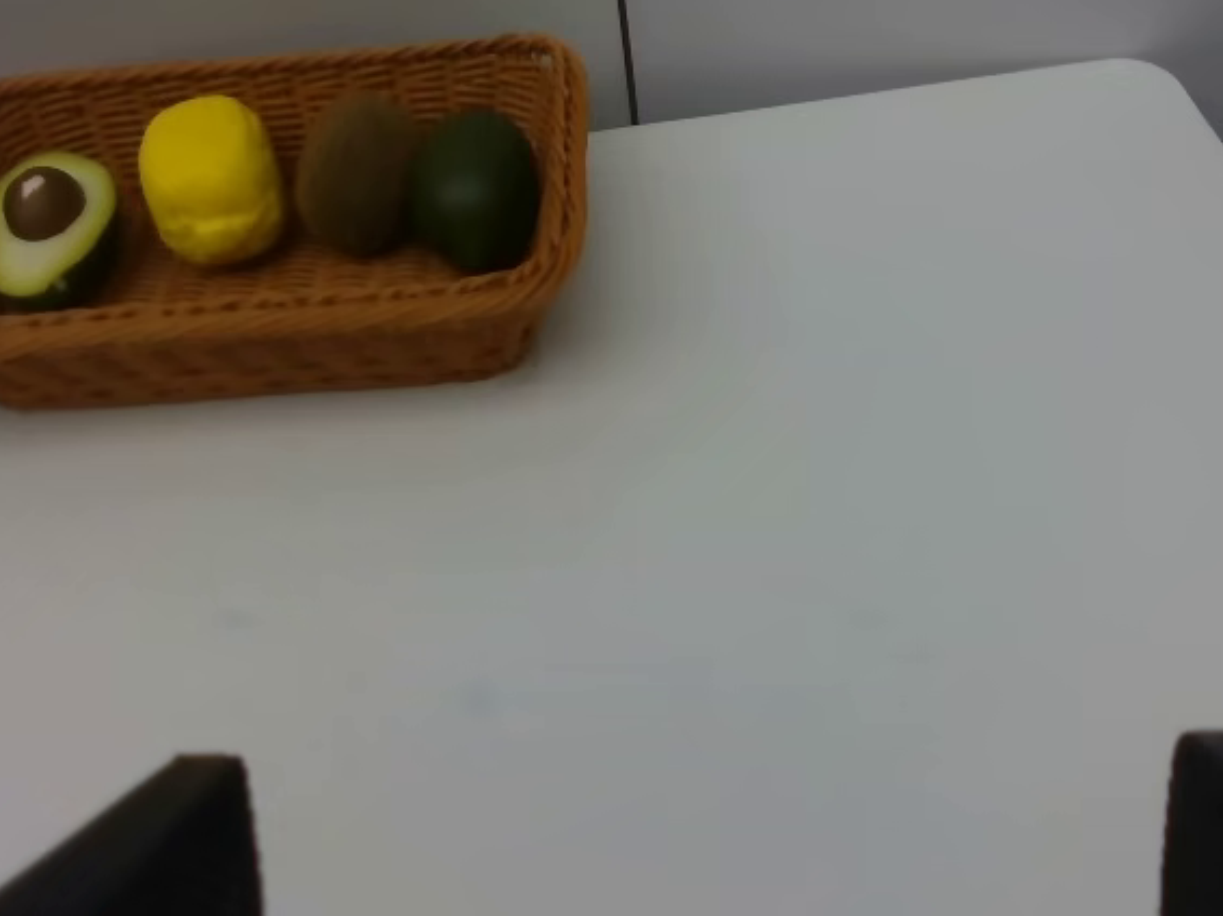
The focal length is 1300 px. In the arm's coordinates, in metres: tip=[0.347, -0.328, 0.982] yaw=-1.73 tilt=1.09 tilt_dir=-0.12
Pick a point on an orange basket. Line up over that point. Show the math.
Orange basket: pixel (281, 331)
Spot straight below the gripper: below the picture
Error right in the picture ≈ -0.162 m
Error up in the picture ≈ 0.304 m
Picture right, in the arm's axes = (cos(yaw), sin(yaw)) = (cos(-1.73), sin(-1.73)) = (-0.159, -0.987)
Picture up, in the arm's axes = (-sin(yaw), cos(yaw)) = (0.987, -0.159)
Move = error right × picture right + error up × picture up = -0.162 × (-0.159, -0.987) + 0.304 × (0.987, -0.159) = (0.326, 0.112) m
New position = tip + move = (0.347, -0.328) + (0.326, 0.112) = (0.673, -0.216) m
Distance to move = √(0.326² + 0.112²) = 0.345 m
Lined up before the move (within 0.02 m)? 0.345 ≥ 0.02, so no
